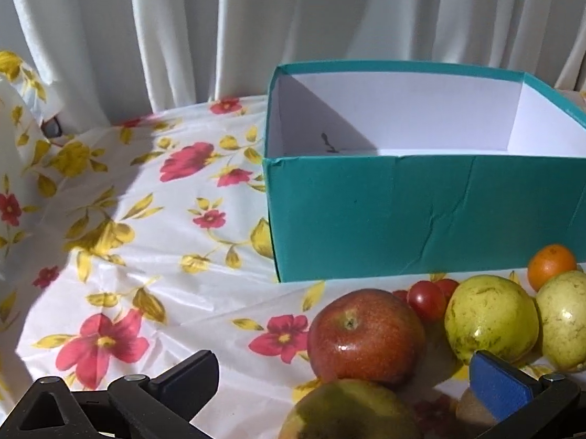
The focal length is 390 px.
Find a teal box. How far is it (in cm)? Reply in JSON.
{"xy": [447, 217], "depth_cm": 25.3}
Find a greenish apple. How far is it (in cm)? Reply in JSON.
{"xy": [350, 421], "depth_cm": 16.0}
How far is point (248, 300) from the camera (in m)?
0.279
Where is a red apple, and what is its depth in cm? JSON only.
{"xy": [365, 338], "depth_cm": 19.8}
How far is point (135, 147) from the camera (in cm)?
46.2
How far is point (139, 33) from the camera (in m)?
0.400
